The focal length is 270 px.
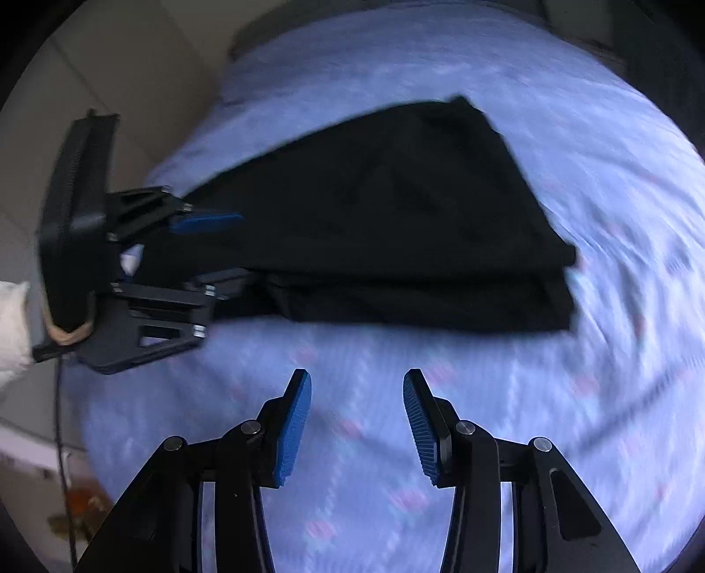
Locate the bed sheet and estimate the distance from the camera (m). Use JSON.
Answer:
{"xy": [353, 353], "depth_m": 0.188}

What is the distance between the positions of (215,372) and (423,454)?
21.3 centimetres

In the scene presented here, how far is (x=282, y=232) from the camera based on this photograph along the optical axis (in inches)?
9.52

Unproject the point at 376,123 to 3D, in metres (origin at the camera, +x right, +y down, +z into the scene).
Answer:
(0.023, -0.217, 0.281)

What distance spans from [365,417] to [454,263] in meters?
0.11

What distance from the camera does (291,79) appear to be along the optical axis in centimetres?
57.8

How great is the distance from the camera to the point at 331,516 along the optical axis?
0.471 feet

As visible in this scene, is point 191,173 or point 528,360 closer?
point 528,360

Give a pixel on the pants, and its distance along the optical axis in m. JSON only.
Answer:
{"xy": [397, 221], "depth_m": 0.200}

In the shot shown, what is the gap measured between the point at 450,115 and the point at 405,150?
0.282 ft

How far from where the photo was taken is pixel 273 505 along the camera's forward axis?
0.516 ft

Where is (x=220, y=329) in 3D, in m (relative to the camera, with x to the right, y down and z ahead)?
(-0.132, 0.028, 0.238)

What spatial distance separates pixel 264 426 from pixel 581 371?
0.18 metres

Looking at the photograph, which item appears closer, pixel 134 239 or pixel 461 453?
pixel 461 453

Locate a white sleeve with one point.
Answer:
[11, 326]

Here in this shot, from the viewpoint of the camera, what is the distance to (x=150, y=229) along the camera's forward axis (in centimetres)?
15.1

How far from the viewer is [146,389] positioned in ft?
0.84

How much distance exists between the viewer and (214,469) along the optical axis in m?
0.06

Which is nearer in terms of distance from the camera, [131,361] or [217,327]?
[131,361]

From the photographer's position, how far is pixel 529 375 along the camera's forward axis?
14.2 centimetres
